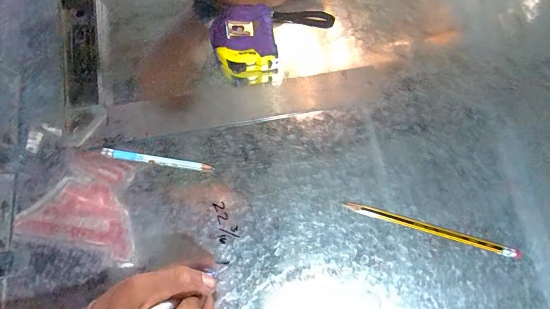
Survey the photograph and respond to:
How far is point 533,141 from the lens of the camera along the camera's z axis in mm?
370

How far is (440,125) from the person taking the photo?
1.215 ft

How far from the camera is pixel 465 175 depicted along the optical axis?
35.9 cm

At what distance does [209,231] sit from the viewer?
0.347 m

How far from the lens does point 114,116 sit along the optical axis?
36.5 centimetres

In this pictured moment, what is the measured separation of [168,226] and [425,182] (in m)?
0.275

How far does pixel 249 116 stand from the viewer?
374 millimetres

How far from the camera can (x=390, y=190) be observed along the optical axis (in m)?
0.355

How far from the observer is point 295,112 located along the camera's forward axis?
0.372 metres

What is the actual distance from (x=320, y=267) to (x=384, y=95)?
19.9 cm

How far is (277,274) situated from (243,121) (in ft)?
0.541

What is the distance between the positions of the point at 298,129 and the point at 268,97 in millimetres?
50

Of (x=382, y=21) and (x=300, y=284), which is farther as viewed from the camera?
(x=382, y=21)

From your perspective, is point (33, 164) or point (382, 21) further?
point (382, 21)

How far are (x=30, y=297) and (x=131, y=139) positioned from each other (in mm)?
183

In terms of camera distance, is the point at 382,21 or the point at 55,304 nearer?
the point at 55,304

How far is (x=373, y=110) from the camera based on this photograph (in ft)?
1.229

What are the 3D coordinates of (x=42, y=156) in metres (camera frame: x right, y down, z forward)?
(-0.250, 0.002, 0.362)

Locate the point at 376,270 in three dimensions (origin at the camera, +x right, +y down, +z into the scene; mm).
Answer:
(102, 117, 338)

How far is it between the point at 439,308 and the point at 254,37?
0.332 metres

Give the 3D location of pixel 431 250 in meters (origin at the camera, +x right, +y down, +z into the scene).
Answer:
(0.159, 0.098, 0.341)
